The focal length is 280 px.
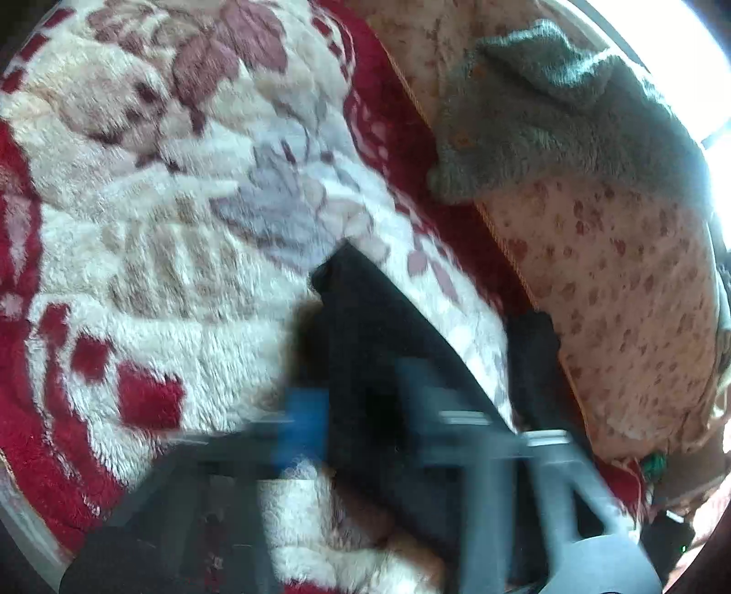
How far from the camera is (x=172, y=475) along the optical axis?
0.05 meters

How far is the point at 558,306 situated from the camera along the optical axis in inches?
14.15

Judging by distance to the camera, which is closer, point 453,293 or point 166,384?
point 166,384

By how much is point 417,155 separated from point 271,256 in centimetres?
26.5

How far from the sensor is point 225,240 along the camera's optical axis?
13.4 centimetres

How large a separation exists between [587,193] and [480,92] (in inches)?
9.00

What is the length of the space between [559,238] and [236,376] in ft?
1.42

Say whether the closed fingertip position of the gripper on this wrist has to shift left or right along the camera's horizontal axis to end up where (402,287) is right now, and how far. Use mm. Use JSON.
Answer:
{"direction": "right", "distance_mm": 29}

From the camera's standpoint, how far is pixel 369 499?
0.11m

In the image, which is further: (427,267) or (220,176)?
(427,267)

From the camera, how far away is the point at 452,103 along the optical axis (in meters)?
0.29

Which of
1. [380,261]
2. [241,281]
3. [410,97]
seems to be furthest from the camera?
[410,97]

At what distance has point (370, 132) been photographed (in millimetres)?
292

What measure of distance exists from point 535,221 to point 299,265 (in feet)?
1.14

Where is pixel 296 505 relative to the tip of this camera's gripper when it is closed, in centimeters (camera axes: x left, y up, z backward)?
(2.7, -5.2, 3.8)

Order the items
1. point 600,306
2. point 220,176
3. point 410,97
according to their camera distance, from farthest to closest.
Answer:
point 600,306 > point 410,97 > point 220,176

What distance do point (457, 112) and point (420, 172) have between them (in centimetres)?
10.5

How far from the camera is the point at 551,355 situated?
0.874 ft

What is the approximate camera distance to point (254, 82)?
0.521 ft

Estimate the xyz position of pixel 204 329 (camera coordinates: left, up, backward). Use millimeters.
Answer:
(68, -13, -107)

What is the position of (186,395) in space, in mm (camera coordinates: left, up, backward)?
(69, -38, -90)

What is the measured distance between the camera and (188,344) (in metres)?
0.10

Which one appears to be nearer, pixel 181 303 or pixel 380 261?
pixel 181 303

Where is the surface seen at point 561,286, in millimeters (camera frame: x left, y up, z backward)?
(-303, 19, -351)

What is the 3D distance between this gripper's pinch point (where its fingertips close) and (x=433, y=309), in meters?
0.10

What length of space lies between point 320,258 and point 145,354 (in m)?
0.11

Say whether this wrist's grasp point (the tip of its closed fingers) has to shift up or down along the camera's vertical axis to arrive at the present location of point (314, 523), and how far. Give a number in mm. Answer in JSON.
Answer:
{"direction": "down", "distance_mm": 62}
